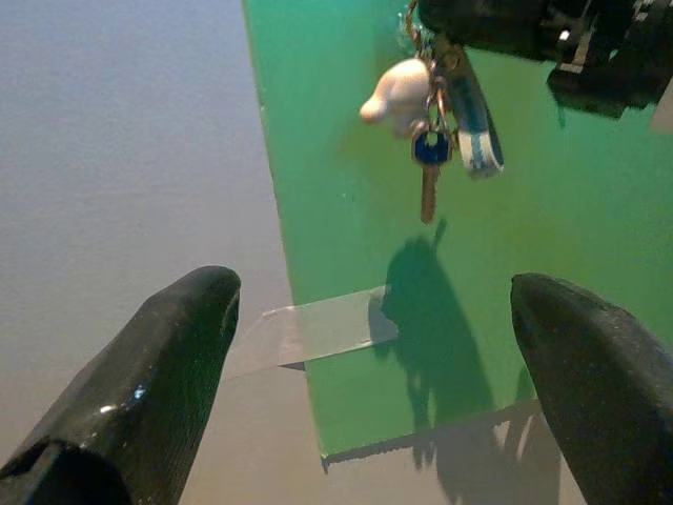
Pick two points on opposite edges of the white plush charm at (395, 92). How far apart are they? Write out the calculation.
Real size ≈ 3.0 cm
Edge pixels: (378, 81), (427, 113)
Size in the image = √((427 − 378)² + (113 − 81)²) = 59 px
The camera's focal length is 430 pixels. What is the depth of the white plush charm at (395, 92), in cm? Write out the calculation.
Depth = focal length × real size / size in the image = 430 × 3.0 / 59 = 21.9 cm
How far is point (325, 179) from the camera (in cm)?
28.3
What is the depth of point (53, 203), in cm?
25.6
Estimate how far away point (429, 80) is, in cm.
19.8
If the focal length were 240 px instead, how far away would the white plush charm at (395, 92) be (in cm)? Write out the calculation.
Depth = focal length × real size / size in the image = 240 × 3.0 / 59 = 12.2 cm
